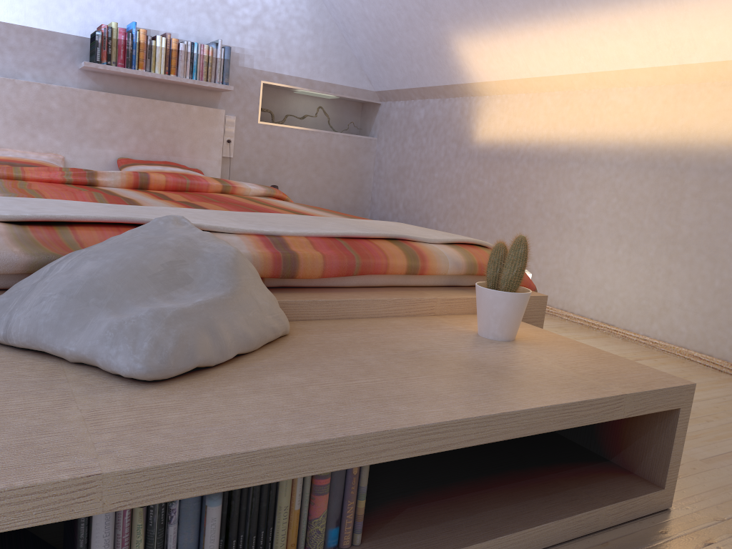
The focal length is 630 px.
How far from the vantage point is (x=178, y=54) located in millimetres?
4020

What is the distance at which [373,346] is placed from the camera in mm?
1440

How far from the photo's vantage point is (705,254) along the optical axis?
9.27 ft

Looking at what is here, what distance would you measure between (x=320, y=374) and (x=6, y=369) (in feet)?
1.77

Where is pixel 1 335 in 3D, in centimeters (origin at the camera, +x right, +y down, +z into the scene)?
(-66, 11, 115)

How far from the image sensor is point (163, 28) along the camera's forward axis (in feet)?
13.5

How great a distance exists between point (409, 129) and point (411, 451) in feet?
13.0

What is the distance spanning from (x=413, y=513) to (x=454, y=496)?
12 centimetres

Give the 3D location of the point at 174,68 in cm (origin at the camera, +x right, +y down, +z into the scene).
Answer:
(-121, -131, 401)

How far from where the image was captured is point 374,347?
143 centimetres

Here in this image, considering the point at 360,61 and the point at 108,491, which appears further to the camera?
the point at 360,61

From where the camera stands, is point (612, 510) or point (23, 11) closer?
point (612, 510)

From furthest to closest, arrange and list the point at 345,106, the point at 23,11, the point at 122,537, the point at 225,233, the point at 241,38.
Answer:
1. the point at 345,106
2. the point at 241,38
3. the point at 23,11
4. the point at 225,233
5. the point at 122,537

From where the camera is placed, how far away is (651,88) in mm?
3053

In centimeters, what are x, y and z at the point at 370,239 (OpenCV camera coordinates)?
(1, -11, 192)

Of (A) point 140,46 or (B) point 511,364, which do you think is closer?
(B) point 511,364

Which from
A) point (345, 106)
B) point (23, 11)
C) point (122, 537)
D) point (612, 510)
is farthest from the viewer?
point (345, 106)

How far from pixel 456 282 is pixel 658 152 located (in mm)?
1609

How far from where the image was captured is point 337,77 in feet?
15.8

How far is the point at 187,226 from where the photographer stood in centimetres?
150

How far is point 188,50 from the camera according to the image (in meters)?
4.03

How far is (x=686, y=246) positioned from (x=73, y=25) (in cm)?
366

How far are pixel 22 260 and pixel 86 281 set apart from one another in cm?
23
